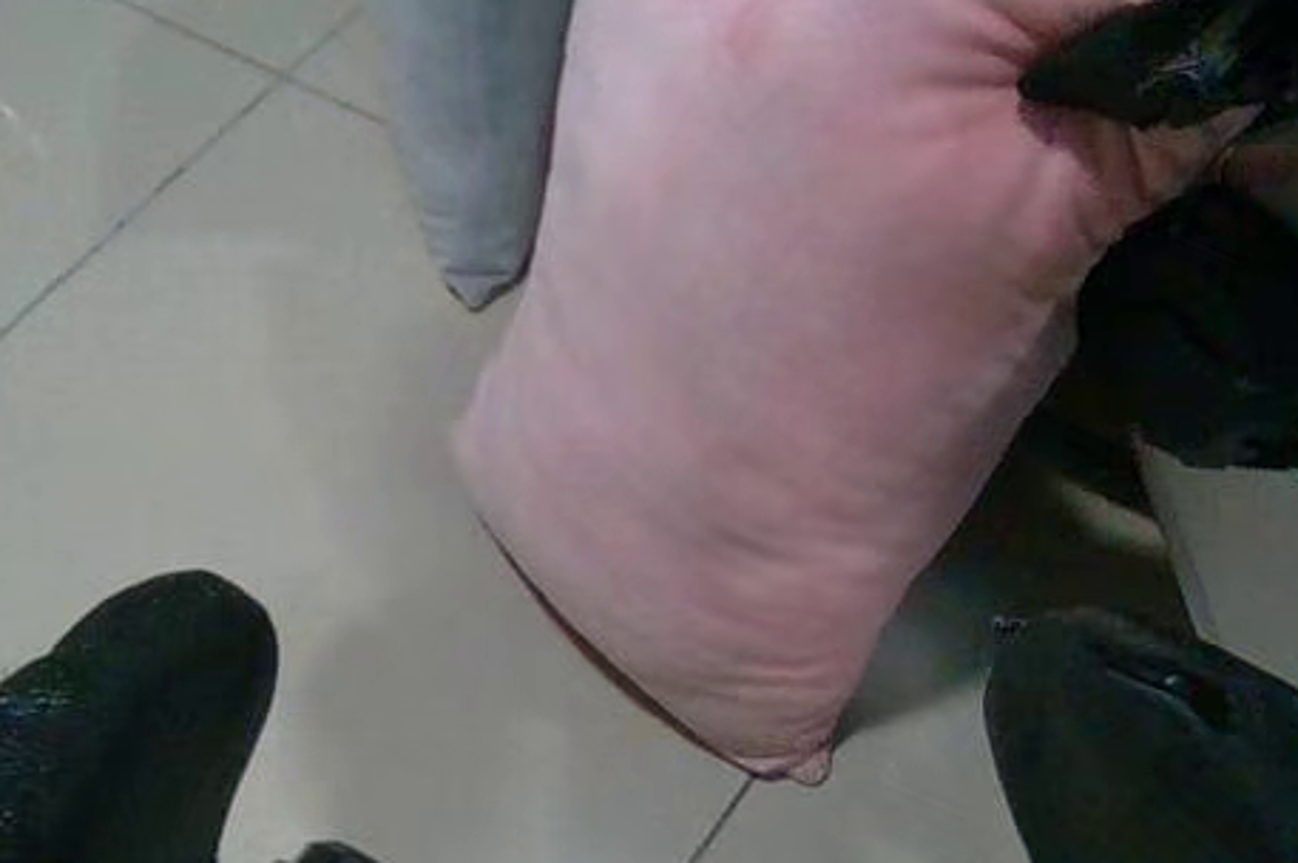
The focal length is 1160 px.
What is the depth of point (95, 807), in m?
0.067
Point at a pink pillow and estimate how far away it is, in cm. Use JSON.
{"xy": [779, 353], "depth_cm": 40.5}
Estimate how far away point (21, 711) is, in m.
0.072
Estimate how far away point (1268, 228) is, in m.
0.324
